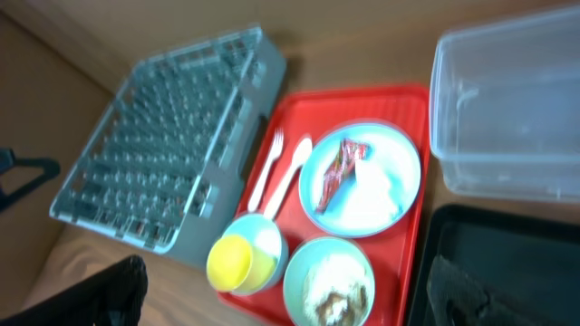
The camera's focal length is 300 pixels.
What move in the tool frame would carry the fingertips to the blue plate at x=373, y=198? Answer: right by 12.5 cm; down by 15.7 cm; forward by 29.9 cm
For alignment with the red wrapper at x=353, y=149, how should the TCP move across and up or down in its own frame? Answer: right by 10.5 cm; down by 10.7 cm
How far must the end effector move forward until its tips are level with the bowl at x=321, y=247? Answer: 24.8 cm
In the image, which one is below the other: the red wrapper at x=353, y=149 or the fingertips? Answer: the fingertips
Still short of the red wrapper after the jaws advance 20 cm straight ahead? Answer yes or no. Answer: yes
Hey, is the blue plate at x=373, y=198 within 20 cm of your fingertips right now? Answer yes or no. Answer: no
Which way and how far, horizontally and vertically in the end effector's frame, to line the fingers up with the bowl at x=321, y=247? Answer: right by 4.5 cm; down by 20.4 cm
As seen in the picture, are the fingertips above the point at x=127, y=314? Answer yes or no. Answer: yes
